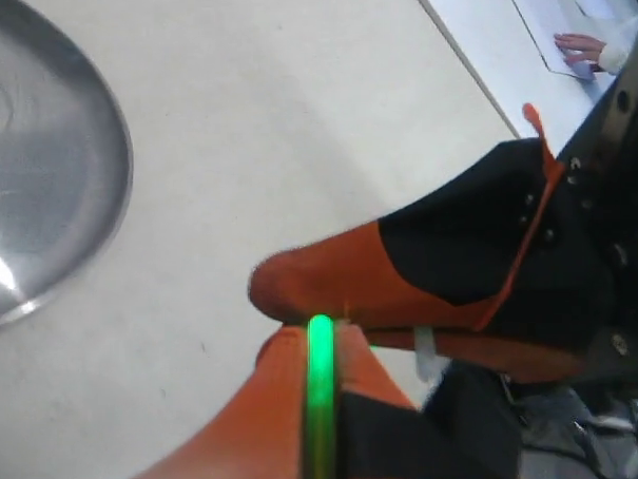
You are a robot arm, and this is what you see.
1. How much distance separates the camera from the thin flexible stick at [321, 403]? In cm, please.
Approx. 9.4 cm
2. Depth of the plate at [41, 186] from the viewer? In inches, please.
Approx. 13.1 in
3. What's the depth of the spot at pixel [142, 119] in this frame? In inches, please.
Approx. 16.0 in
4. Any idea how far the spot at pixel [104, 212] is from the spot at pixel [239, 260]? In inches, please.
Approx. 4.3 in
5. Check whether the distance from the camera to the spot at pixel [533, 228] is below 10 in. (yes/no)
Yes
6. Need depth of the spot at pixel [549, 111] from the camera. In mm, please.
Approx. 1017 mm
